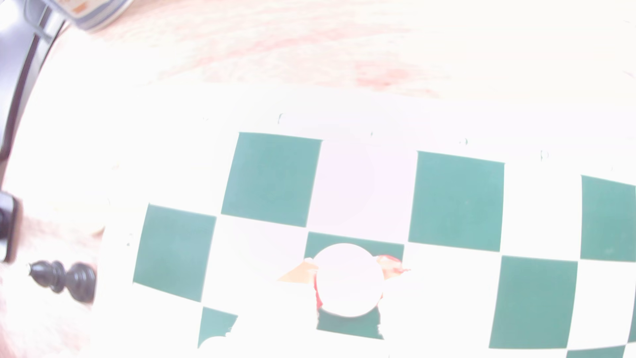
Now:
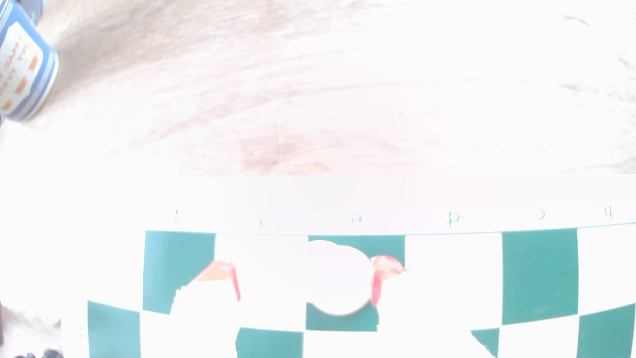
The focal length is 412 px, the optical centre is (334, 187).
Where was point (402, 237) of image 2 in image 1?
[502, 164]
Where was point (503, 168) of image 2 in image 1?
[581, 123]
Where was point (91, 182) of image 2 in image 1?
[177, 85]
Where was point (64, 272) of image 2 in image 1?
[122, 176]
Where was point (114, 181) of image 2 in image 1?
[206, 85]
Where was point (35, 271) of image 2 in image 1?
[81, 176]
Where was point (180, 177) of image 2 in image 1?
[286, 86]
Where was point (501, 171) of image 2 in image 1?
[579, 125]
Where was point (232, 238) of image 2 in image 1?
[339, 146]
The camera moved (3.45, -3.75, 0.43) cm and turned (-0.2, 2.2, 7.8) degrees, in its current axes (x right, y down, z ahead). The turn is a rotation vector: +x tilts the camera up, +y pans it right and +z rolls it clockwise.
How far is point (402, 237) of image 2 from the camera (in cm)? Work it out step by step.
Same point in image 1: (502, 164)
Lens distortion: too large to triangulate
Depth ≈ 15.4 cm
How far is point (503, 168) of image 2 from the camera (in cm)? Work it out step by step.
Same point in image 1: (581, 123)
Lens distortion: too large to triangulate
Depth ≈ 15.5 cm
